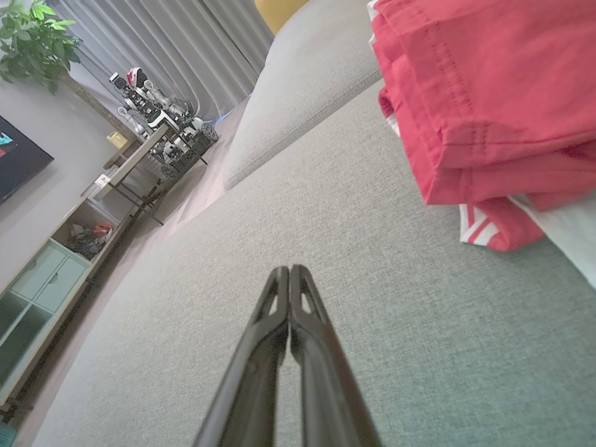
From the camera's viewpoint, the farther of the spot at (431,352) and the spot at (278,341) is the spot at (431,352).
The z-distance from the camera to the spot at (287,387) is 18.4 centimeters.
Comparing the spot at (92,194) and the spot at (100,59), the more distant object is the spot at (100,59).
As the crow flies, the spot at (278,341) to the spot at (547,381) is 12.1 centimeters.
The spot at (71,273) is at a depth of 198.1 centimeters.
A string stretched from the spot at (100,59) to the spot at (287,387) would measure 413.1 centimeters.
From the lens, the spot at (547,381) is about 12.4 centimeters away.
